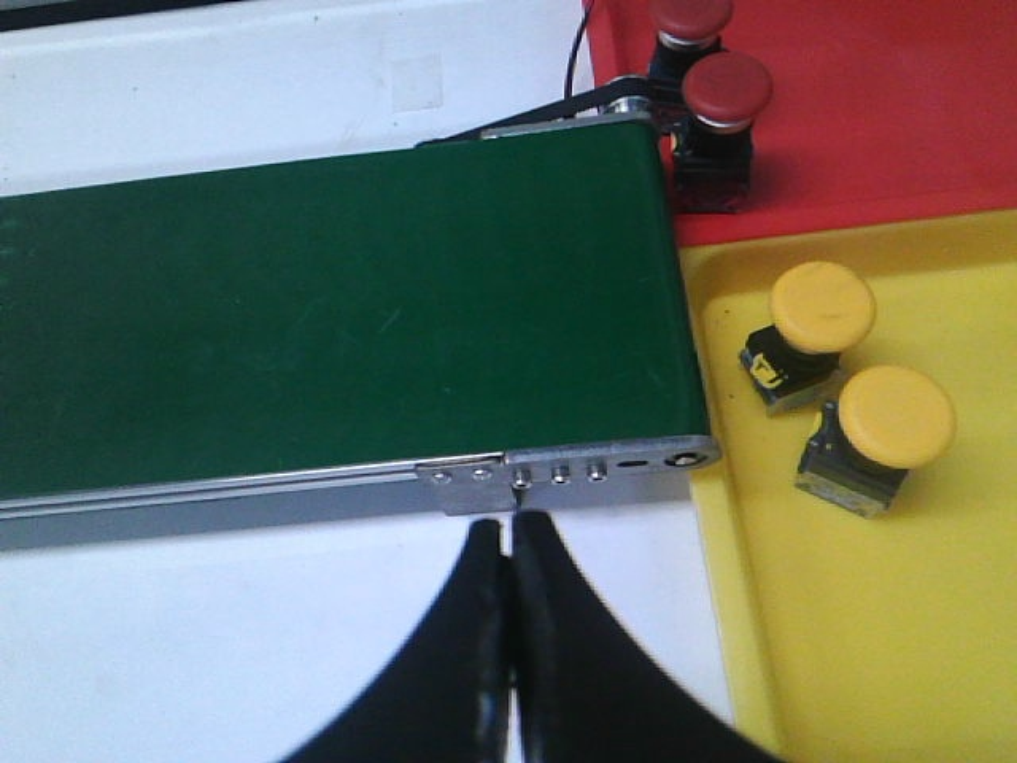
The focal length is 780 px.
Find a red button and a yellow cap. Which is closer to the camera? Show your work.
Red button: pixel (725, 88), depth ≈ 34.0 cm
Yellow cap: pixel (895, 412), depth ≈ 27.7 cm
Comparison: 27.7 < 34.0
Closer: yellow cap
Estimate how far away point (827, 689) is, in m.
0.31
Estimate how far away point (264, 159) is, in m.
0.46
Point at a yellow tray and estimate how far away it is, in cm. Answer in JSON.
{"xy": [870, 628], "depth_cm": 31.6}
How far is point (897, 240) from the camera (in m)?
0.36
